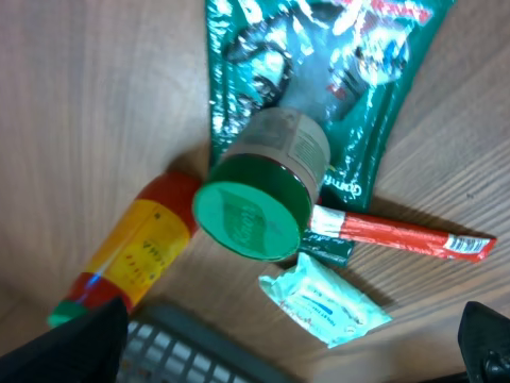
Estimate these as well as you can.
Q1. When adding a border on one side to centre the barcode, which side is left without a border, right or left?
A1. left

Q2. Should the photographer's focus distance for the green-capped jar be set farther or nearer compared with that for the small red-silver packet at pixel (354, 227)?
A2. nearer

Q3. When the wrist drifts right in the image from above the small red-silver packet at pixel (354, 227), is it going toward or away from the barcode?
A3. toward

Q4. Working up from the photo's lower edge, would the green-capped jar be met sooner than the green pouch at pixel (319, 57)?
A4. yes

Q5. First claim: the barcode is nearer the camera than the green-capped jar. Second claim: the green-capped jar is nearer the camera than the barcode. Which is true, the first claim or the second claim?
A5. the second claim

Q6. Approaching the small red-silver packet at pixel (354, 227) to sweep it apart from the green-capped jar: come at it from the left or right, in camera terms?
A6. left

